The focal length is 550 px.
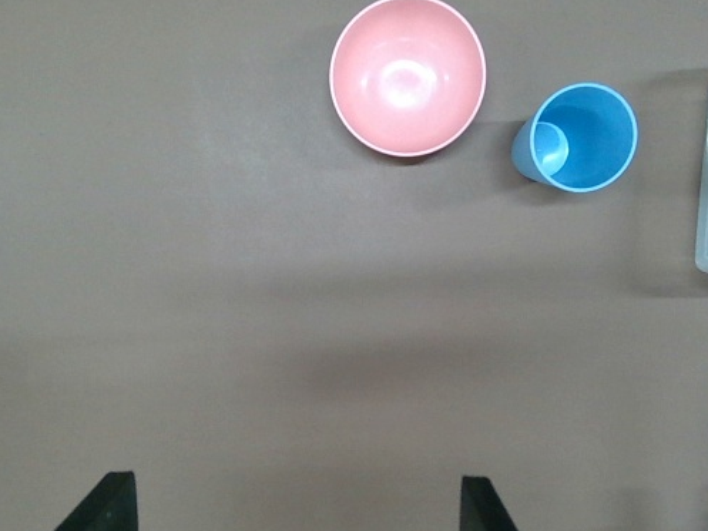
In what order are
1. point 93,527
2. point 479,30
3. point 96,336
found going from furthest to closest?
point 96,336 → point 479,30 → point 93,527

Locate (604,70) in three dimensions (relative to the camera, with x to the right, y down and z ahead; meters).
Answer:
(0.238, -0.186, 0.535)

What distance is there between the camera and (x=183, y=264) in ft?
1.827

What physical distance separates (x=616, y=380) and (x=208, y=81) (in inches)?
20.03

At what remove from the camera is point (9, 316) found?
56.4 centimetres

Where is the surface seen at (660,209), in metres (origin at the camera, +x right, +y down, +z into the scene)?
(0.301, -0.055, 0.550)

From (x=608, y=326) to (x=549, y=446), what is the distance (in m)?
0.140

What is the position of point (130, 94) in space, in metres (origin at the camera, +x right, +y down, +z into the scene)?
(-0.220, -0.168, 0.539)

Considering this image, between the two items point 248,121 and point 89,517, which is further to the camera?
point 248,121

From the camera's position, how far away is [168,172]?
54.7cm

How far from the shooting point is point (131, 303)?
56.2 cm

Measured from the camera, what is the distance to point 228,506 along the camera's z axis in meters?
0.586

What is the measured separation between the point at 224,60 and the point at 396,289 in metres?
0.280

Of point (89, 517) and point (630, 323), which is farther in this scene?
point (630, 323)

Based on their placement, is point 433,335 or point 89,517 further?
point 433,335

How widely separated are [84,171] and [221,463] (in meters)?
0.334

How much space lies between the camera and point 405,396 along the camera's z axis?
0.571 meters

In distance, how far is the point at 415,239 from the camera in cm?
55.4

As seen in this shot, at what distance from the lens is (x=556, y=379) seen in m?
0.568

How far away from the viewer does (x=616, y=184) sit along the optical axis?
547 millimetres

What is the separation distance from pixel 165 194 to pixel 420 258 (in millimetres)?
263

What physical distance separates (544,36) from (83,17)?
44.3 centimetres

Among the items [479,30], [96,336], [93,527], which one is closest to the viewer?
[93,527]
